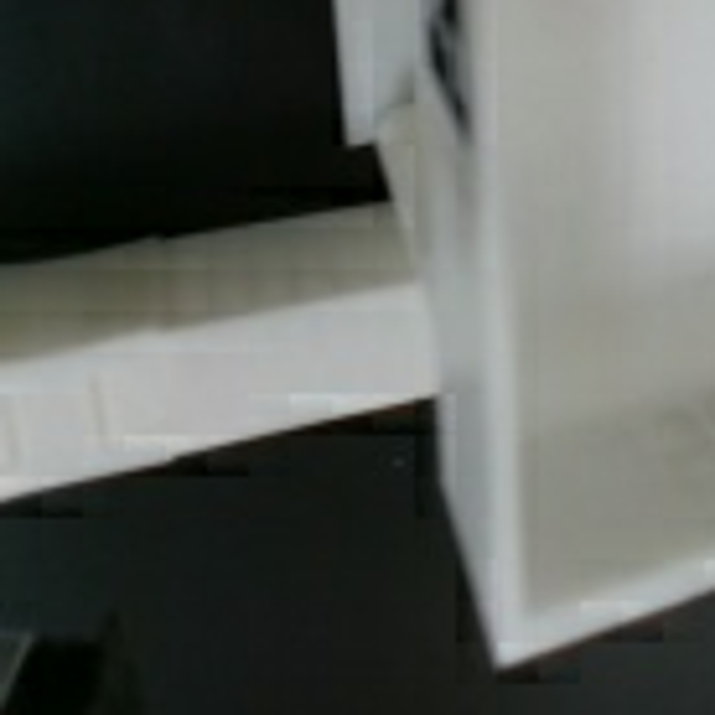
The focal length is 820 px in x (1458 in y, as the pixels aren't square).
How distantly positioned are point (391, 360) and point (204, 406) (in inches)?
1.87

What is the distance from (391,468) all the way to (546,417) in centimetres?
11.8

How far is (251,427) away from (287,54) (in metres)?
0.056

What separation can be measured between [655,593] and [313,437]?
5.41 inches

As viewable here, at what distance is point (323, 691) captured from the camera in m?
0.278

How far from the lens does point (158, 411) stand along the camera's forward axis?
0.206 meters

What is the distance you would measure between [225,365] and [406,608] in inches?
3.81

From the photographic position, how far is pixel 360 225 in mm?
228

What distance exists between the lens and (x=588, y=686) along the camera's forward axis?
0.301 m

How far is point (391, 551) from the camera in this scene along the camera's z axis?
268 millimetres

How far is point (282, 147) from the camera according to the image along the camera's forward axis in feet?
0.735

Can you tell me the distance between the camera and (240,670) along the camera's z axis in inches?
10.61

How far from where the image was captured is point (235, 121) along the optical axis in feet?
0.720

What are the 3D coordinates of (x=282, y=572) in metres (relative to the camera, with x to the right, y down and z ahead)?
(-0.023, 0.038, 0.262)

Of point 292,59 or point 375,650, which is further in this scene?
point 375,650

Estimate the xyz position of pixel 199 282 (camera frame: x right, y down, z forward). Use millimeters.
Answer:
(-41, -11, 215)

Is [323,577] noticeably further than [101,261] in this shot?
Yes

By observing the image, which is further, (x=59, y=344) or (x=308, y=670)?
(x=308, y=670)

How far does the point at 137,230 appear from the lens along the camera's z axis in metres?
0.223

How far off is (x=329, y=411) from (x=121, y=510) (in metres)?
0.069

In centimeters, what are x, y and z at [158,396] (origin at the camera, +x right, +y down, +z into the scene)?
(-4.8, 0.5, 20.5)
